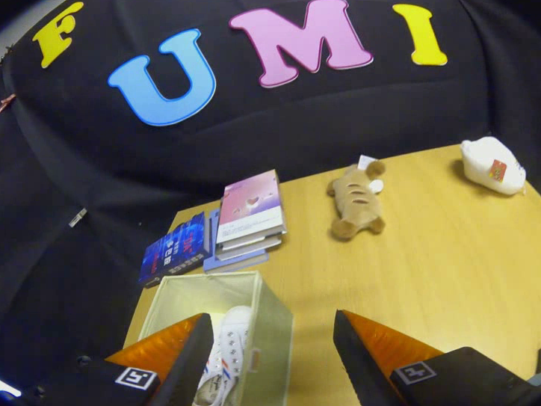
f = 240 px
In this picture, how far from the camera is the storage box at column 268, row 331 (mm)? approximately 291 mm
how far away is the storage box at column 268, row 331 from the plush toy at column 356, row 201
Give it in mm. approximately 363 mm
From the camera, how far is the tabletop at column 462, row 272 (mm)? approximately 337 mm
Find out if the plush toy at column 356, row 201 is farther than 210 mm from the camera yep
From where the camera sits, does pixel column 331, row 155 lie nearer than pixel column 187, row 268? nope
